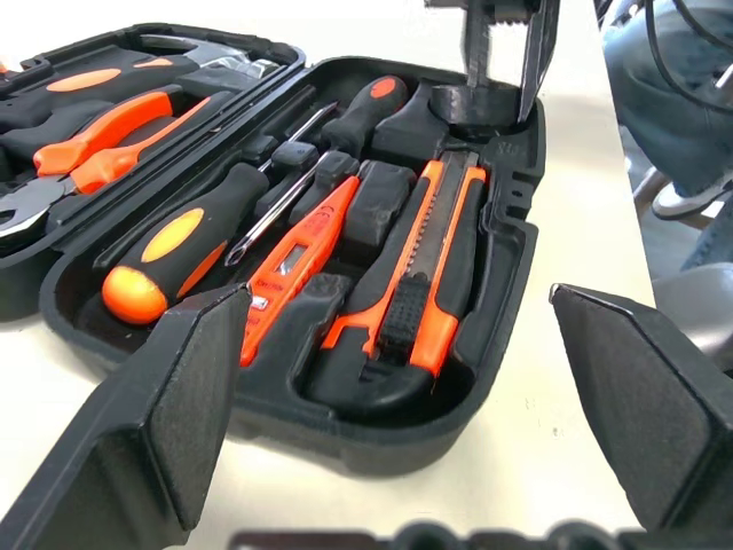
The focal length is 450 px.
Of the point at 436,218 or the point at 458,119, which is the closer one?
the point at 436,218

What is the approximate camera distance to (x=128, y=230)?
166 mm

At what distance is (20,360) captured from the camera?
0.153m

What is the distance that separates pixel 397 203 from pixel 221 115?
105 mm

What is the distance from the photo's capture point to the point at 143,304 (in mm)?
145

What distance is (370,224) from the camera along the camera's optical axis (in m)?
0.179

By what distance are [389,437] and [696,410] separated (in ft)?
0.212

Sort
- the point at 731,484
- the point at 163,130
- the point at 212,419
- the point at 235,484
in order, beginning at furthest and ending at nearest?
1. the point at 163,130
2. the point at 235,484
3. the point at 212,419
4. the point at 731,484

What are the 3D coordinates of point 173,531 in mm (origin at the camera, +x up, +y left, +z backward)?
(-40, 30, -69)

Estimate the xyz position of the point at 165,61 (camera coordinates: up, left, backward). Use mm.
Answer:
(134, 126, -278)

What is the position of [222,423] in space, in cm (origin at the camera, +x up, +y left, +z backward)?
(-2.8, 2.7, -8.5)

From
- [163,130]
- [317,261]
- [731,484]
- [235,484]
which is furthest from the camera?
[163,130]

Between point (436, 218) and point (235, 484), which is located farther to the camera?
point (436, 218)

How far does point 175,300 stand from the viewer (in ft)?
0.506

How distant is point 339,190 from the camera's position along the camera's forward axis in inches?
7.63

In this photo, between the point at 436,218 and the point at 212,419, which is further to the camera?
the point at 436,218

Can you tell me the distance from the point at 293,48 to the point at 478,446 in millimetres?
268

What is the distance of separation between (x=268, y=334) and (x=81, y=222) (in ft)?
0.278

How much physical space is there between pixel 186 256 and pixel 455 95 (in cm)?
16.4

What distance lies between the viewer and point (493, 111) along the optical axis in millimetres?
237

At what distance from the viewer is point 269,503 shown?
12.1 cm

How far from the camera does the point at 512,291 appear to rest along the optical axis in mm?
145

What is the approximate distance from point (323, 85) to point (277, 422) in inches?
8.95
